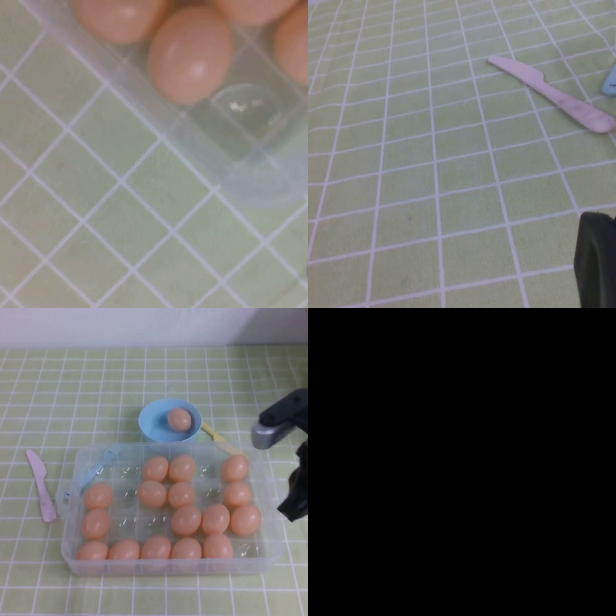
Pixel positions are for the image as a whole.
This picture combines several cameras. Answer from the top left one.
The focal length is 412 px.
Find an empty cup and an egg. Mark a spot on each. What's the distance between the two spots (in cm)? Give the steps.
Empty cup: at (245, 116), depth ~ 26.2 cm
Egg: at (190, 54), depth ~ 22.3 cm
Difference across the image ~ 4.6 cm
Depth difference = 26.2 - 22.3 = 3.9 cm
Total distance = sqrt(difference across the image**2 + depth difference**2) = sqrt(4.6**2 + 3.9**2) = 6.0 cm
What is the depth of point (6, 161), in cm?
29.0
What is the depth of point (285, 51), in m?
0.227
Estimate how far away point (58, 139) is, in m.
0.283
